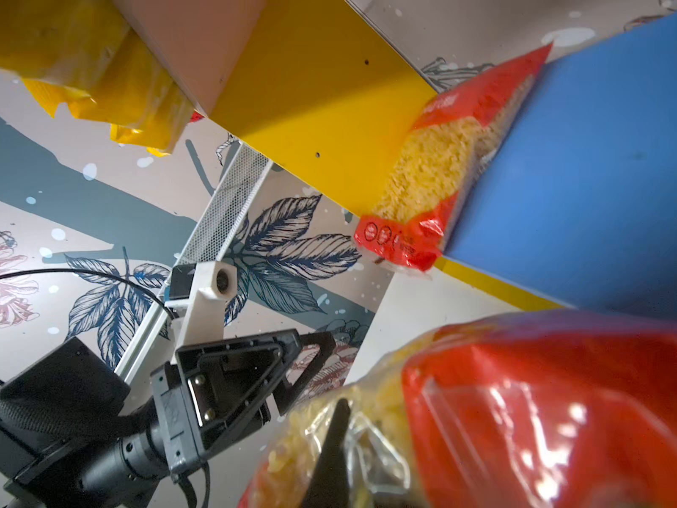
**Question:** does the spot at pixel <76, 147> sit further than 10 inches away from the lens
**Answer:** yes

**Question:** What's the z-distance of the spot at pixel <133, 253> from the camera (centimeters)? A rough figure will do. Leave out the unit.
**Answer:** 52

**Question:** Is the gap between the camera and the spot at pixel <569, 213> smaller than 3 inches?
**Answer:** no

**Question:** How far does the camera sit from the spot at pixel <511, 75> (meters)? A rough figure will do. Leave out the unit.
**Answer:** 0.24

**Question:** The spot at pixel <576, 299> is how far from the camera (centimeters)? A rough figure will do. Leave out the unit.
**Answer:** 16

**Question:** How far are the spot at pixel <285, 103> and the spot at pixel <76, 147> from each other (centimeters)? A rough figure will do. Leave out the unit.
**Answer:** 37

